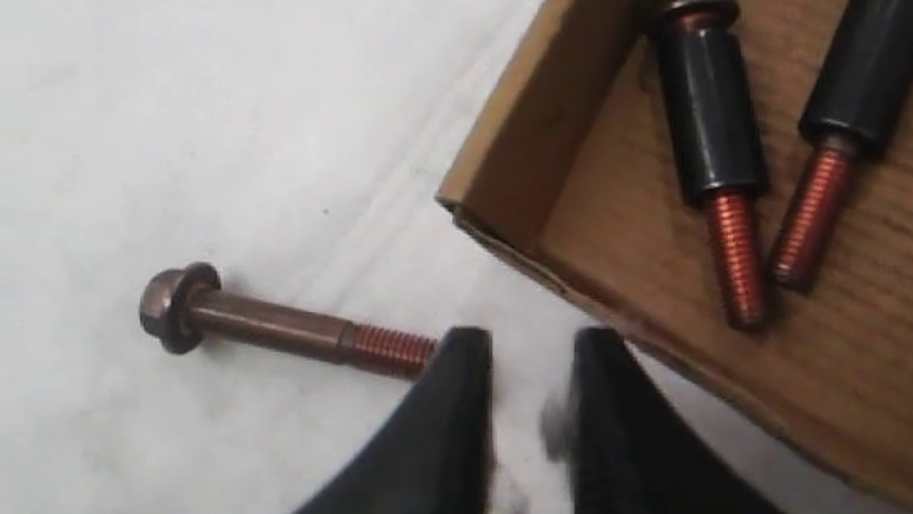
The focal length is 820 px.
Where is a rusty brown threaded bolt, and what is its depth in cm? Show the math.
Position in the image: (187, 306)
Edges: (140, 302), (396, 330)
Size in the image = √((396 - 140)² + (330 - 302)²) = 258 px
True size ≈ 5.5 cm
Depth = focal length · true size / size in the image = 820 · 5.5 / 258 = 17.5 cm
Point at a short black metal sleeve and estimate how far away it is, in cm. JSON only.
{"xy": [877, 50], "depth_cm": 16.2}
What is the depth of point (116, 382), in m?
0.19
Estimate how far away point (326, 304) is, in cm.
18.6
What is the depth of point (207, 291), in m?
0.18
